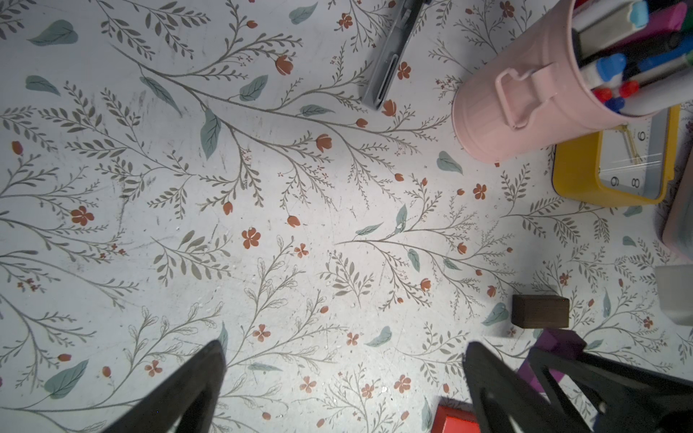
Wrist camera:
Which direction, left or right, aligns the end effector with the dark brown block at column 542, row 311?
Right.

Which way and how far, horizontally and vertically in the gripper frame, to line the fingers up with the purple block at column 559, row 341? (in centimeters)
Right 18 cm, down 9 cm.

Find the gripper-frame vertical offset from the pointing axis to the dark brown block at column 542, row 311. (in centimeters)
Down 11 cm.

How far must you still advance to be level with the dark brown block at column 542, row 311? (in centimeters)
12 cm.

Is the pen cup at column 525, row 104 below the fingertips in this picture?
No.

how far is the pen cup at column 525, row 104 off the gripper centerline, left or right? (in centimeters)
Right 13 cm.

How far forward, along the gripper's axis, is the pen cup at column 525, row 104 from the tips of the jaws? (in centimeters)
13 cm.

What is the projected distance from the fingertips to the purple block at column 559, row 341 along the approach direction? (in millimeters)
72 mm.

